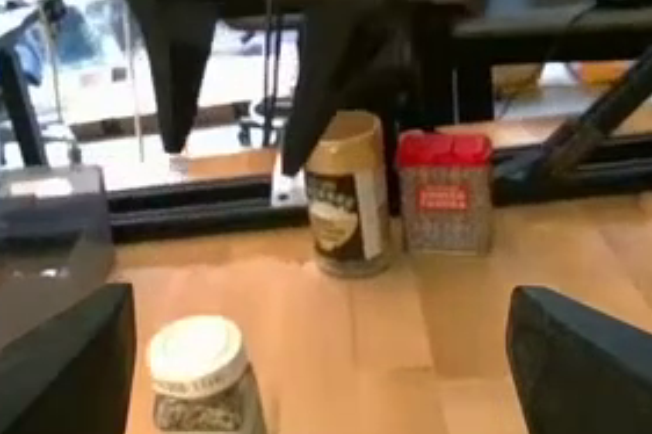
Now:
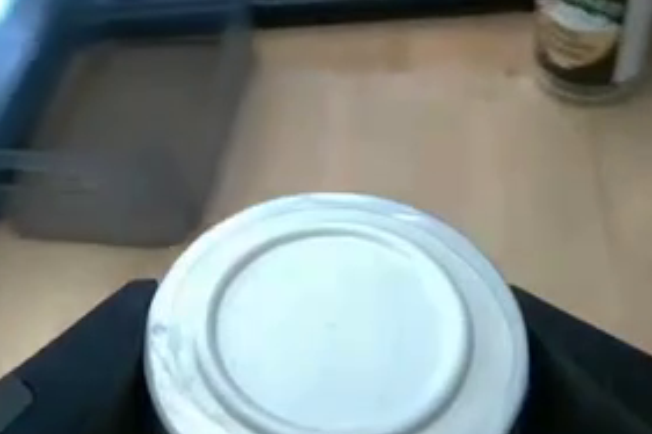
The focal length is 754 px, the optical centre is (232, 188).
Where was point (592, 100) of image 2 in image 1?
[355, 275]
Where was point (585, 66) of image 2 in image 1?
[342, 245]
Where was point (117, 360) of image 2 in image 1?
on the gripper
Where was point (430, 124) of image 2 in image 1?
[238, 296]
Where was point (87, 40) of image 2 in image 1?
out of view
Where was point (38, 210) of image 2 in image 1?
out of view
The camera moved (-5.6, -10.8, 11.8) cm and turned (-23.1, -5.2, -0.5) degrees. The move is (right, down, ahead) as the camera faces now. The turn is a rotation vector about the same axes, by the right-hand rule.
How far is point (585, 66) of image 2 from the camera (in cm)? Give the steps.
Same point in image 1: (342, 245)
Lens distortion: small
With the camera's turn undone = (342, 245) rotated by (23.1, 5.2, 0.5) degrees = (423, -69)
Disparity in x = 423 − 585 = -162 px
Pixels from centre = 423 − 232 = 191 px
Depth = (focal length × move right − pixels from centre × move ahead) / disparity = (754 × (-5.6) − 191 × 11.8) / (-162) = (-4222.4 − 2253.8) / (-162) = -6476.2 / (-162) = 40.0 cm
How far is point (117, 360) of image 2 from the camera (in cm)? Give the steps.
Same point in image 1: it moves with the camera, so can't triangulate
Depth ≈ 7.9 cm
